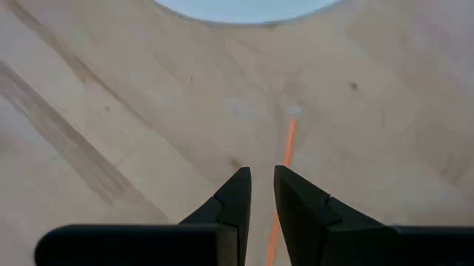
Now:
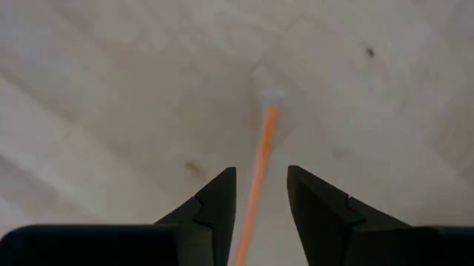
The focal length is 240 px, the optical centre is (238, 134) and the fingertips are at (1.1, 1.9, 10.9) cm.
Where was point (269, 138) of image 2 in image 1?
[291, 142]
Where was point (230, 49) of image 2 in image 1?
[263, 82]
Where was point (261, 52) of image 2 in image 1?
[284, 84]
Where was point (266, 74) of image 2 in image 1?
[287, 98]
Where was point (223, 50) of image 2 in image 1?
[259, 82]
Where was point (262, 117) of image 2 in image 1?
[286, 127]
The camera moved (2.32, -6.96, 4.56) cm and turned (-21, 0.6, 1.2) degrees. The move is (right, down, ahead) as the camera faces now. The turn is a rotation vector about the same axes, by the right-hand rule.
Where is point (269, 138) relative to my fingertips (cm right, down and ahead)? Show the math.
Match in image 1: (291, 142)
Lens distortion: small
Corrected for the turn = (291, 142) rotated by (21, -0.6, -1.2) degrees = (291, 50)
Parallax in y = 50 - 138 = -88 px
Pixels from centre = 50 - 134 = -84 px
Depth = (focal length * move down - pixels from centre * move ahead) / parallax = (240 * (-6.96) - (-84) * 4.56) / (-88) = (-1670.4 - (-383.04)) / (-88) = -1287.36 / (-88) = 14.6 cm
Right of the camera = (x - centre x) * depth / focal length = (269 - 238) * 14.6 / 240 = 1.9 cm
Down from the camera = (y - centre y) * depth / focal length = (138 - 134) * 14.6 / 240 = 0.2 cm
From the fingertips = (right, down, depth) - fingertips = (1.9, 0.2, 14.6) - (1.1, 1.9, 10.9) = (0.8, -1.7, 3.7) cm
Would the fingertips close on that exact spot? no
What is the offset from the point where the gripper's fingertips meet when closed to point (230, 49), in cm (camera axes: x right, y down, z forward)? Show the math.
Match in image 1: (263, 82)
Lens distortion: small
Corrected for the turn = (263, 82) rotated by (21, -0.6, -1.2) degrees = (262, -24)
Parallax in y = -24 - 49 = -73 px
Pixels from centre = -24 - 134 = -158 px
Depth = (focal length * move down - pixels from centre * move ahead) / parallax = (240 * (-6.96) - (-158) * 4.56) / (-73) = (-1670.4 - (-720.48)) / (-73) = -949.92 / (-73) = 13.0 cm
Right of the camera = (x - centre x) * depth / focal length = (230 - 238) * 13.0 / 240 = -0.4 cm
Down from the camera = (y - centre y) * depth / focal length = (49 - 134) * 13.0 / 240 = -4.6 cm
From the fingertips = (right, down, depth) - fingertips = (-0.4, -4.6, 13.0) - (1.1, 1.9, 10.9) = (-1.5, -6.5, 2.1) cm
Would the fingertips close on that exact spot? no
